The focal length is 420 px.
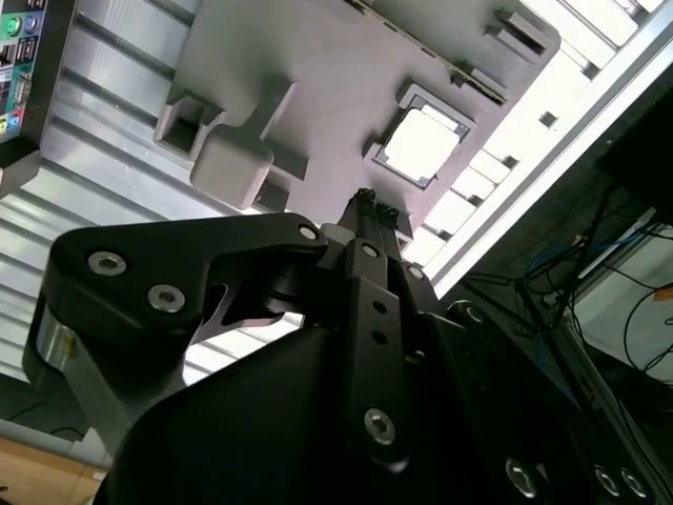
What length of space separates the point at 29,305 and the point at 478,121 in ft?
1.494

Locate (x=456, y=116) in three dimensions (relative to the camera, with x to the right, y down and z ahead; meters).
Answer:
(0.086, -0.094, 0.291)

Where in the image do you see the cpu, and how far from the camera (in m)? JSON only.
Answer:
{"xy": [421, 142], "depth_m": 0.298}

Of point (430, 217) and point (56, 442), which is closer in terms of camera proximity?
point (430, 217)

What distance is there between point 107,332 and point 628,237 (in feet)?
4.019

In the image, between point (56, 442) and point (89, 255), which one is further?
point (56, 442)

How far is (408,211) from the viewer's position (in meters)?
0.347

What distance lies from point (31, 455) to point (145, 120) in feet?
2.679

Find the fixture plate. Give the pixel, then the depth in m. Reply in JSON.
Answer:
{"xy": [317, 85], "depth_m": 0.293}

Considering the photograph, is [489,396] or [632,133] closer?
[489,396]

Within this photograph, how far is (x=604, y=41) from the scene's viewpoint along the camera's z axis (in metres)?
0.279

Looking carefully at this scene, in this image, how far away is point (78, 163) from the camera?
0.336 meters

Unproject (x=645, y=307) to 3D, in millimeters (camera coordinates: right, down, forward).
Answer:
(977, 180, 1298)

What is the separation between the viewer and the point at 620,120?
1.123m

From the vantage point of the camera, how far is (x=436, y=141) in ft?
0.975

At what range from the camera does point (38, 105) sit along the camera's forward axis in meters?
0.294

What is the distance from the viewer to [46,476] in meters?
0.799

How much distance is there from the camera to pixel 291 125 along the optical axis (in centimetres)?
30.9

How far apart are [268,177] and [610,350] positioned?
152.3cm
